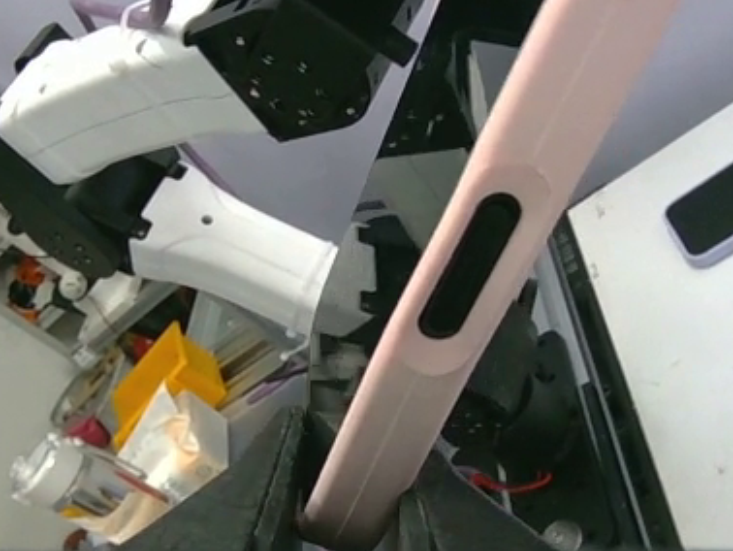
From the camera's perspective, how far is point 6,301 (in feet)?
9.721

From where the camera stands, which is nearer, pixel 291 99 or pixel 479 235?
pixel 479 235

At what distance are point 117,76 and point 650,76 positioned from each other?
1.690ft

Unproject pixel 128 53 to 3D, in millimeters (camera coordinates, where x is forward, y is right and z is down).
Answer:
(328, -100, -93)

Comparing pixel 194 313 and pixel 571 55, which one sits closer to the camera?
pixel 571 55

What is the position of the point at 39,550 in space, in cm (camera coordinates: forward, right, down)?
(253.3, -111.9, 93.9)

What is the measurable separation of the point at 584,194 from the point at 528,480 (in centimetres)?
32.9

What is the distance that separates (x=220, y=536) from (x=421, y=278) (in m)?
0.036

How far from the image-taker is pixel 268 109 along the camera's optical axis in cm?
30.3

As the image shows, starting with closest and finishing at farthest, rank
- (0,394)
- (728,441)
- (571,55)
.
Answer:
1. (571,55)
2. (728,441)
3. (0,394)

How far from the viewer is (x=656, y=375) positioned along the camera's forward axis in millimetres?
530

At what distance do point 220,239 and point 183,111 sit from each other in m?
0.137

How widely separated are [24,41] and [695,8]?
1.867 ft

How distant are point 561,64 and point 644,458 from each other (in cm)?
47.3

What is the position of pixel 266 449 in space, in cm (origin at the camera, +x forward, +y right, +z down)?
(11.6, -1.5, 2.7)

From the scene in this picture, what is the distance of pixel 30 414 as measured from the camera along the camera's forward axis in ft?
9.118

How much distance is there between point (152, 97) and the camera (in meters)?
0.338

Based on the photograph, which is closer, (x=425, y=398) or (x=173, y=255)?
(x=425, y=398)

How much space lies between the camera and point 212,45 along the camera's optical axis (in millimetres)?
288

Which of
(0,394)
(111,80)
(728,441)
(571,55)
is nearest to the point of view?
(571,55)

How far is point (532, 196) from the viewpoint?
3.13 inches

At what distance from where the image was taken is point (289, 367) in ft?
2.827

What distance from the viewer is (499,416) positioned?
0.482m
